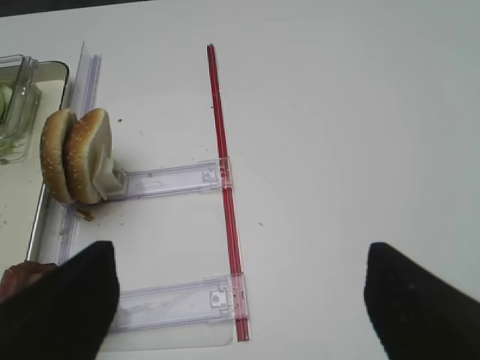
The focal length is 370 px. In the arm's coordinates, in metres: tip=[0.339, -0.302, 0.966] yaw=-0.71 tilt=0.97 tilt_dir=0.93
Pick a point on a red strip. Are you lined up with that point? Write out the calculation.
Red strip: pixel (229, 205)
Going straight down, the gripper lands at: (265, 358)
Offset right in the image ≈ -0.033 m
Offset up in the image ≈ 0.140 m
Image right, in the arm's axes = (cos(yaw), sin(yaw)) = (cos(-0.71), sin(-0.71)) = (0.758, -0.652)
Image up, in the arm's axes = (-sin(yaw), cos(yaw)) = (0.652, 0.758)
Move = offset right · image right + offset up · image up = -0.033 · (0.758, -0.652) + 0.140 · (0.652, 0.758) = (0.066, 0.128) m
New position = tip + move = (0.339, -0.302) + (0.066, 0.128) = (0.405, -0.174) m
Distance to move = √(0.066² + 0.128²) = 0.144 m
Lined up (within 0.02 m)? 0.144 ≥ 0.02, so no
